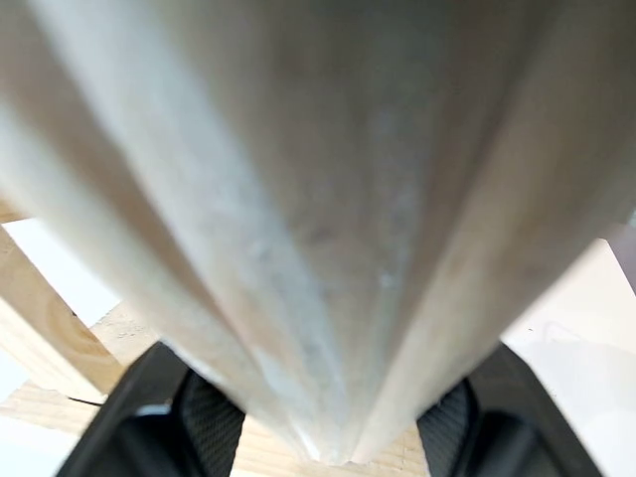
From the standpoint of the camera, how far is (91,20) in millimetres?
67

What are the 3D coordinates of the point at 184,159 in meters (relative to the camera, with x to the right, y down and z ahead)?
(-0.031, -0.022, 0.067)

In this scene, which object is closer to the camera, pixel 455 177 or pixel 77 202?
pixel 455 177

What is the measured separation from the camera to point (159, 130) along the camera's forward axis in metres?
0.068

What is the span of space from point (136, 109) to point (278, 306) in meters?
0.055

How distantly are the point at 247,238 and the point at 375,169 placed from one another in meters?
0.029

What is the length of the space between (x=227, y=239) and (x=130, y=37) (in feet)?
0.161

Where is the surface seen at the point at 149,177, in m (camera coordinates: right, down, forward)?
(-0.040, -0.019, 0.070)

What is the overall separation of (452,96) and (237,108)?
42 mm

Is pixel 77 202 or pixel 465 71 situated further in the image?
pixel 77 202

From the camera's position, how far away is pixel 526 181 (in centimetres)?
6.4

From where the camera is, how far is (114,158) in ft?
0.239

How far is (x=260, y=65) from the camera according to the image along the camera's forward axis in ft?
0.192

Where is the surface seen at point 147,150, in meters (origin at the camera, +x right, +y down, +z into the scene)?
(-0.041, -0.025, 0.069)

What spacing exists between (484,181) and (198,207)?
0.060m

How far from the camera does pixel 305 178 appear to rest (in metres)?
0.060

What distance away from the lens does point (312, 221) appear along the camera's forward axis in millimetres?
60

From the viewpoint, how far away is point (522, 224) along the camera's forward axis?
6.6 centimetres

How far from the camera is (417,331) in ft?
0.193
